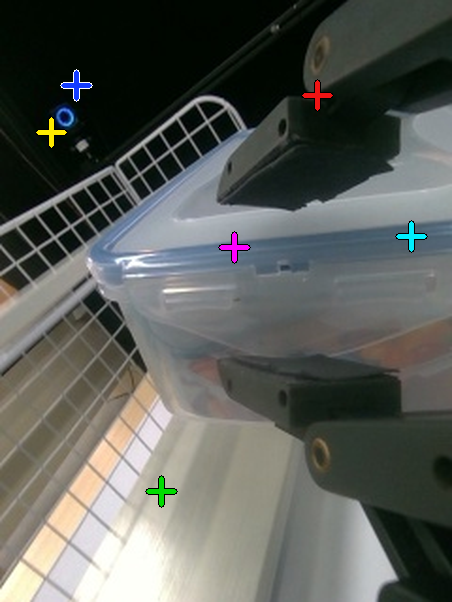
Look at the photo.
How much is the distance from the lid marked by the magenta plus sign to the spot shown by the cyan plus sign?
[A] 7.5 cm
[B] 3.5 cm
[B] 3.5 cm
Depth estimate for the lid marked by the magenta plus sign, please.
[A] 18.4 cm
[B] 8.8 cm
[B] 8.8 cm
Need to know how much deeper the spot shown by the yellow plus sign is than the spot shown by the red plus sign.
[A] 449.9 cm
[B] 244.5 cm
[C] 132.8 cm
[C] 132.8 cm
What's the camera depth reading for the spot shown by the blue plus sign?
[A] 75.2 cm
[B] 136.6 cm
[B] 136.6 cm
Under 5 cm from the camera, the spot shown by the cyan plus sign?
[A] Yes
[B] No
[B] No
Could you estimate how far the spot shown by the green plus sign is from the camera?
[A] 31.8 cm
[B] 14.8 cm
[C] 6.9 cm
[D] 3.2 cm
[A] 31.8 cm
